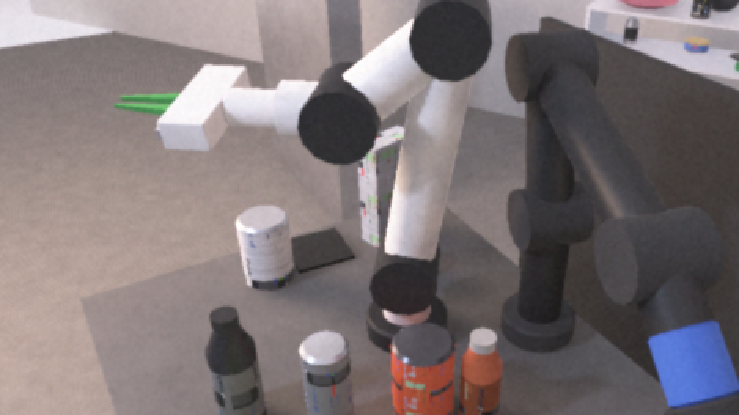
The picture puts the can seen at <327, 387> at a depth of 76.6 centimeters.
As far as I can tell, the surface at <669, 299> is 58.2 centimeters from the camera.
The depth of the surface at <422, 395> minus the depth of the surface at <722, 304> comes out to -24.4 centimeters.
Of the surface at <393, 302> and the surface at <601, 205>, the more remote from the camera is the surface at <393, 302>.
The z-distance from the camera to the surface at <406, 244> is 87.2 centimeters.
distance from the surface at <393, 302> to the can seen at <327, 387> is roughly 17.3 centimeters
